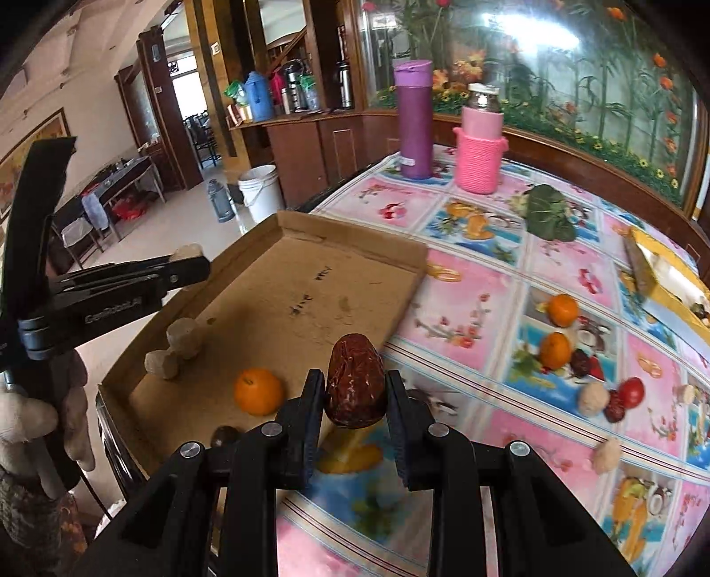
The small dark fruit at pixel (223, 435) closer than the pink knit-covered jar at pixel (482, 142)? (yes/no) Yes
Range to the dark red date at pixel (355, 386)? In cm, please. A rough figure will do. About 10 centimeters.
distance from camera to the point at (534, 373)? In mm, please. The point at (534, 373) sits about 188 millimeters away.
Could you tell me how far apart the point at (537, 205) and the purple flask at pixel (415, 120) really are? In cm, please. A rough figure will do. approx 24 centimeters
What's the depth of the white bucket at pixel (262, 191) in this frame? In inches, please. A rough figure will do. Approximately 67 inches.
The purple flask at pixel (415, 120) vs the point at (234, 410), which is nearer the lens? The point at (234, 410), by the look of it.
